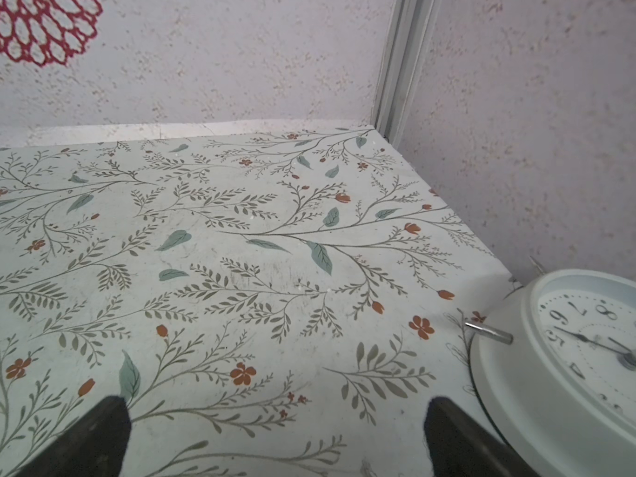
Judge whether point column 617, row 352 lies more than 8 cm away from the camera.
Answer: yes
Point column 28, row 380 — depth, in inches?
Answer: 6.6 in
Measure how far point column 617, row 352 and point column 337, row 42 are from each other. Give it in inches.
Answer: 16.7 in
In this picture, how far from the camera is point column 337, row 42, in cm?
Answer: 44.4 cm
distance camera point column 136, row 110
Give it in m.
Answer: 0.402 m
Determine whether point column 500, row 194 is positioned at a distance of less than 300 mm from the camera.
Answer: no
